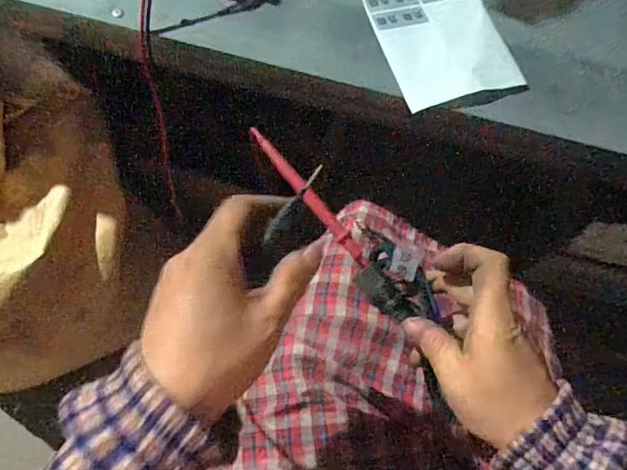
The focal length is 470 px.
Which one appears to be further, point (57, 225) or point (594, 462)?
point (57, 225)

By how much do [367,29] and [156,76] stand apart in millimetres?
199

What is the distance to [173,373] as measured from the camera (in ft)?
0.72

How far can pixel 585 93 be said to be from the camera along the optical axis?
1.328 ft

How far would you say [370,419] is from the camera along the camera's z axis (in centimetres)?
39.1

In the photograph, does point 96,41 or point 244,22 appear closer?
point 244,22

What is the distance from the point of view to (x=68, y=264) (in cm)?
64.1

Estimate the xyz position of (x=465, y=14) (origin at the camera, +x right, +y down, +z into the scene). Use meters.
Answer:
(0.139, -0.203, 0.429)

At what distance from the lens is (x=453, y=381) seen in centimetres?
29.9

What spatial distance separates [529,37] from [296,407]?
381 mm

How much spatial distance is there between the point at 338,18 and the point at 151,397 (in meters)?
0.36

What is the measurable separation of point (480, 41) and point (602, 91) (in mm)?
114

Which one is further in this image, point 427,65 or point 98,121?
point 98,121

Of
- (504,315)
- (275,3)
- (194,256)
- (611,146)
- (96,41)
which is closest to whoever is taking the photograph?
(194,256)

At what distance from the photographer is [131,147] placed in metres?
0.66

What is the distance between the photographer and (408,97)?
392mm

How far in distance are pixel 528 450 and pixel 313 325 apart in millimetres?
192

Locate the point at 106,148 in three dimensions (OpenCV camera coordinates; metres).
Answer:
(-0.287, -0.120, 0.649)

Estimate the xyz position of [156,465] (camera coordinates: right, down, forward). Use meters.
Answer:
(-0.069, 0.101, 0.205)

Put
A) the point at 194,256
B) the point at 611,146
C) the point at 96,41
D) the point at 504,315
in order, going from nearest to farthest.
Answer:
the point at 194,256 → the point at 504,315 → the point at 611,146 → the point at 96,41

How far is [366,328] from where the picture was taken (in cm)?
40.9

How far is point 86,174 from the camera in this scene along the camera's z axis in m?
0.65

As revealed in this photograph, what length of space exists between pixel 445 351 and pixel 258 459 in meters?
0.17
